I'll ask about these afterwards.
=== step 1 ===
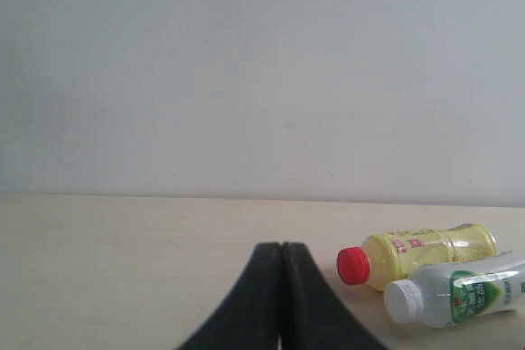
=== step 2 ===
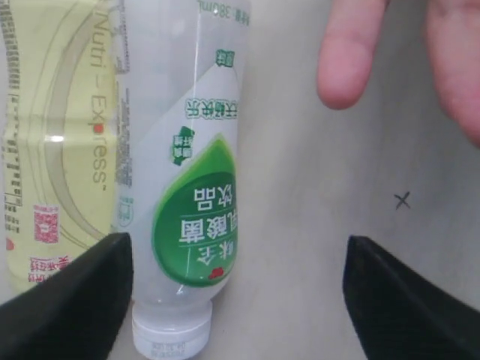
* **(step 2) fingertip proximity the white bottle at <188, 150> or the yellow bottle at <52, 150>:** The white bottle.
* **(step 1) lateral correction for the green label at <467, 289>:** Right.
